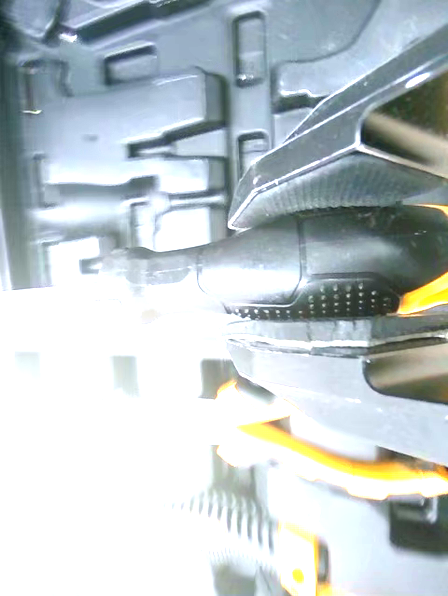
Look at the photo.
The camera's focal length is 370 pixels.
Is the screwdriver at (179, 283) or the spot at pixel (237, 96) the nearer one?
the screwdriver at (179, 283)
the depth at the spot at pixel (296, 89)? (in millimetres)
129 mm
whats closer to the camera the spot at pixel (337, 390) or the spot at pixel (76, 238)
the spot at pixel (337, 390)
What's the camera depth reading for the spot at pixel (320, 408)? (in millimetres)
59 mm
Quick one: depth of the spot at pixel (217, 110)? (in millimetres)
139 mm
